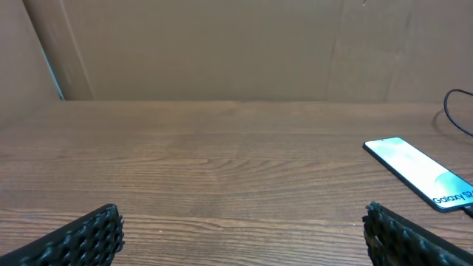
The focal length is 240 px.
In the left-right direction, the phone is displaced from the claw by 280 millimeters to the right.
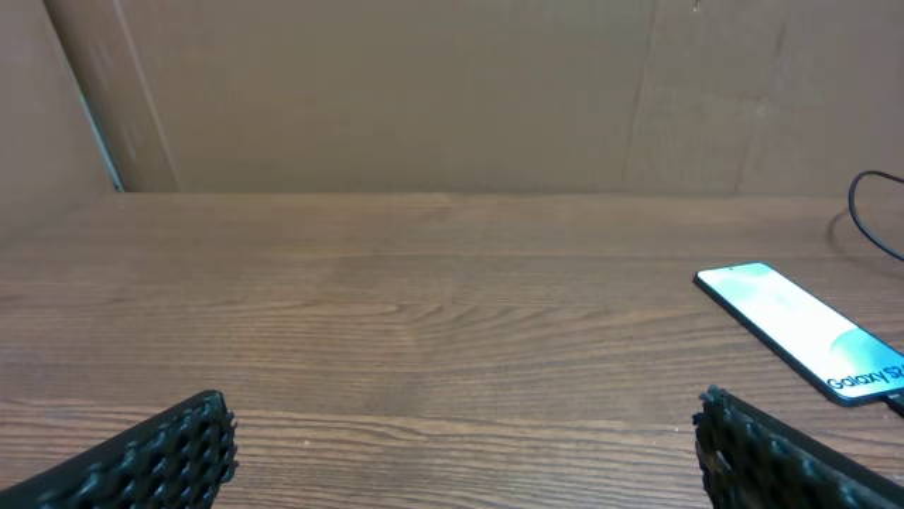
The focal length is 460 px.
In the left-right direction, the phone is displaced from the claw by 280 millimeters to the right.
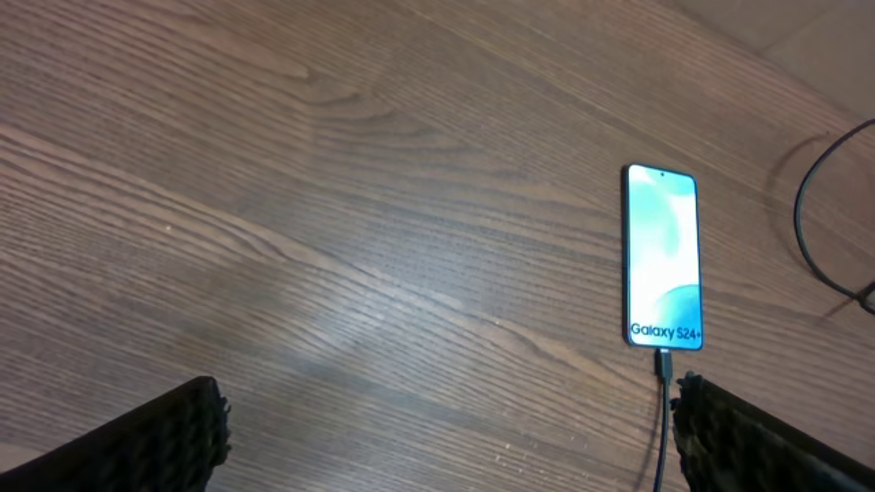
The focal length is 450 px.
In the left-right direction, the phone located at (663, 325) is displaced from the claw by 187 millimeters to the right.
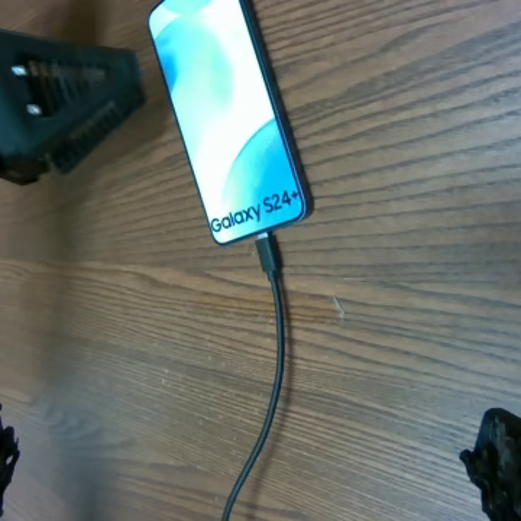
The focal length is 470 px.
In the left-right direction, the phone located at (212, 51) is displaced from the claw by 24 millimeters to the left.
